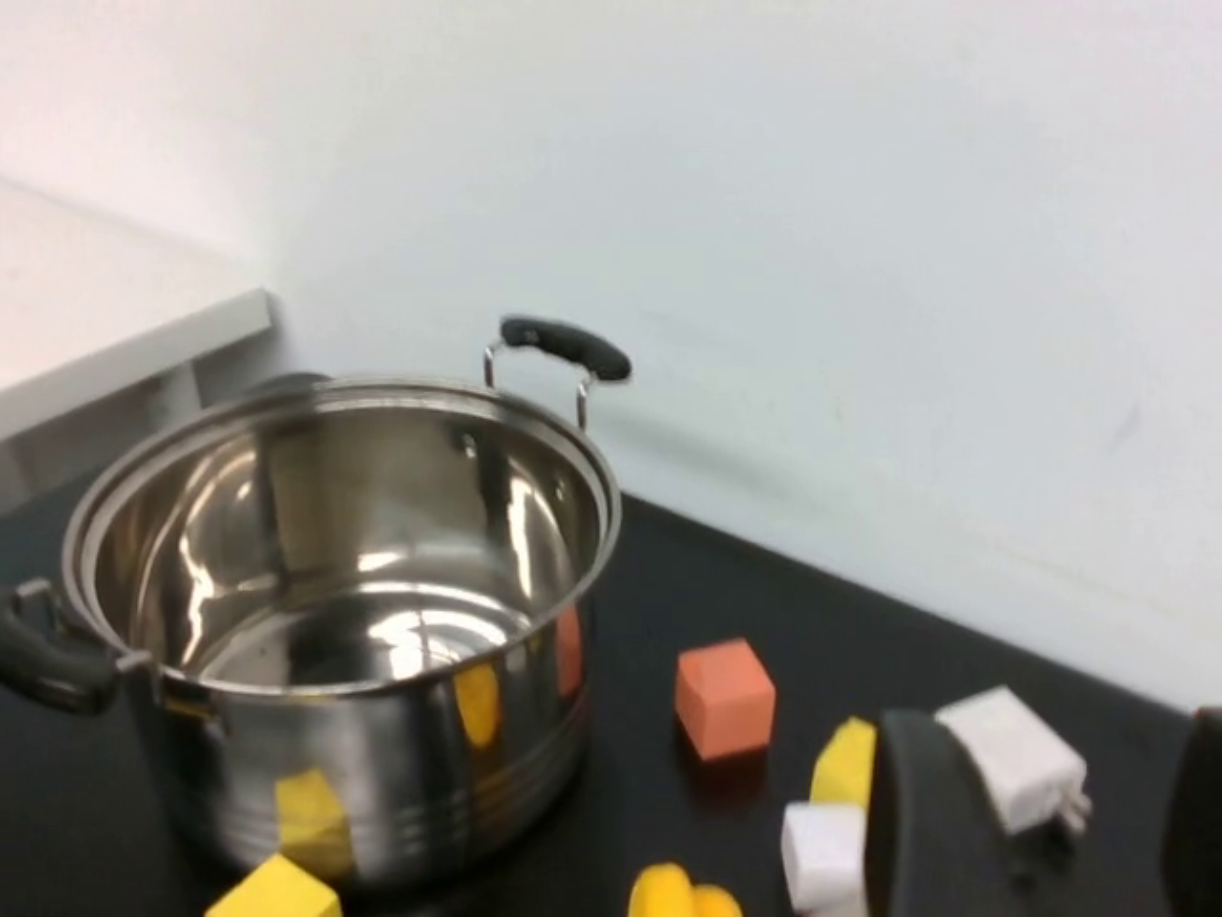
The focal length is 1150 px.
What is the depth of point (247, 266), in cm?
89.9
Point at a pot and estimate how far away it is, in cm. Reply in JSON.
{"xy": [329, 583], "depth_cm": 61.0}
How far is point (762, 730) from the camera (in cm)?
54.0
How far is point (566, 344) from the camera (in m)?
0.57
